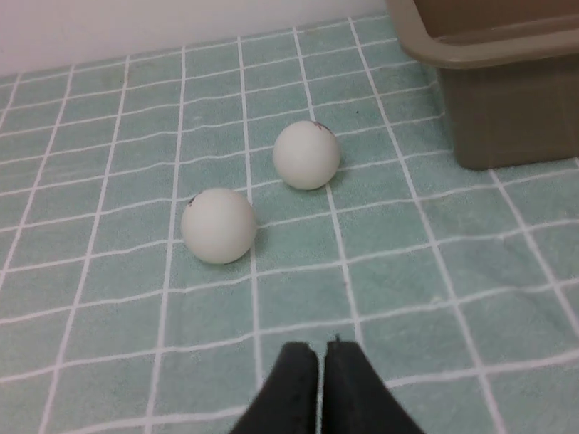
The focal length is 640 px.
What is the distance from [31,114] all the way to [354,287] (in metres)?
0.313

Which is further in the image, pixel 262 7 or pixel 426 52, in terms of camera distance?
pixel 262 7

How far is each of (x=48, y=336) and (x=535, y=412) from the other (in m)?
0.228

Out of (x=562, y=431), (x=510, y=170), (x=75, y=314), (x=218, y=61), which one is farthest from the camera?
(x=218, y=61)

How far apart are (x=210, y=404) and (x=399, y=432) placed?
20.7 centimetres

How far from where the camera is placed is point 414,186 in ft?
1.214

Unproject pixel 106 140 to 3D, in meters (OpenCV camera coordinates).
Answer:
(-0.128, -0.053, 0.455)

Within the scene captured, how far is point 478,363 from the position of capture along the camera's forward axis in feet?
0.900

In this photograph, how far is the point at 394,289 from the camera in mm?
312

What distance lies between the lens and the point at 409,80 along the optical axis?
0.459 metres

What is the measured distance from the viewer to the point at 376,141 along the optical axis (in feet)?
1.339

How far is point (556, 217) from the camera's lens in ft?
1.099

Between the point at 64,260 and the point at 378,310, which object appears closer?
the point at 378,310

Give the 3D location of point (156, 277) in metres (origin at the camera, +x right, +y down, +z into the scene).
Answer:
(-0.071, 0.032, 0.342)

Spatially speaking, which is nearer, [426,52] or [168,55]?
[426,52]

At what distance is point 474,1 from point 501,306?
0.277 metres

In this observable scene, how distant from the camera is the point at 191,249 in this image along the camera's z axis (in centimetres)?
33.5

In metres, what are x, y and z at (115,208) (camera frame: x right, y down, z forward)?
(-0.105, -0.005, 0.393)

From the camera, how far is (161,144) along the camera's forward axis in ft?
1.449

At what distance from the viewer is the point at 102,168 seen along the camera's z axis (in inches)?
16.83

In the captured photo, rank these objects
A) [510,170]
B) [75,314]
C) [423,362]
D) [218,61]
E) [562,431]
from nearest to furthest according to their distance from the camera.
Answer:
[562,431] < [423,362] < [75,314] < [510,170] < [218,61]

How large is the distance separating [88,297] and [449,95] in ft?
0.709

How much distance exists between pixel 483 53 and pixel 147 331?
208 mm
